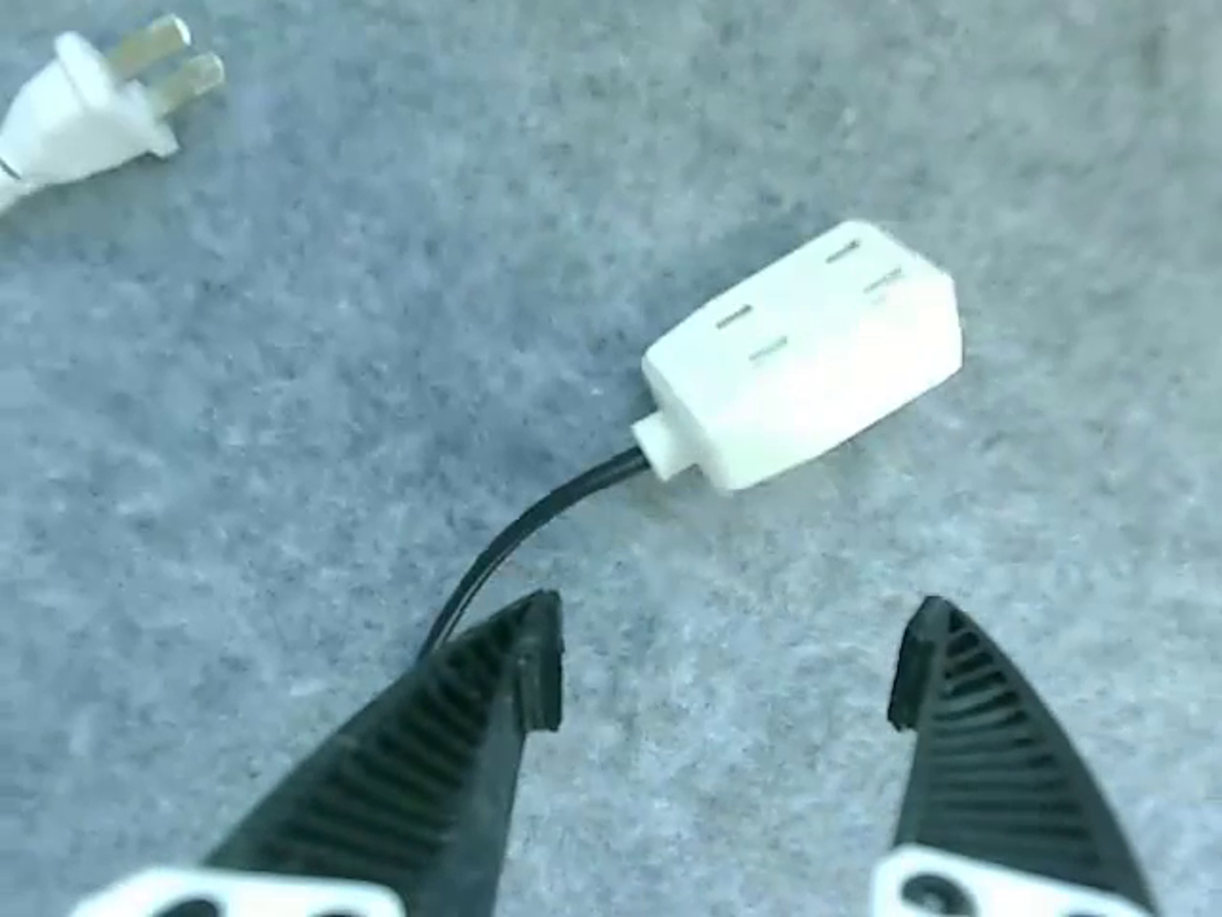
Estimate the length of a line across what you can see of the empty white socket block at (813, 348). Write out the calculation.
True size ≈ 5.9 cm
Opposite edges: (644, 450), (942, 271)
Size in the image = √((942 - 644)² + (450 - 271)²) = 348 px
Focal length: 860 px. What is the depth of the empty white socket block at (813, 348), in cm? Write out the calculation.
Depth = focal length · true size / size in the image = 860 · 5.9 / 348 = 14.6 cm
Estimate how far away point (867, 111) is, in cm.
16.8
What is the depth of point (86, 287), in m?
0.159
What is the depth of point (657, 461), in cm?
15.8
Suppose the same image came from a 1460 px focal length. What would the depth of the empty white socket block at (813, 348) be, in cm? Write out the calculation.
Depth = focal length · true size / size in the image = 1460 · 5.9 / 348 = 24.8 cm
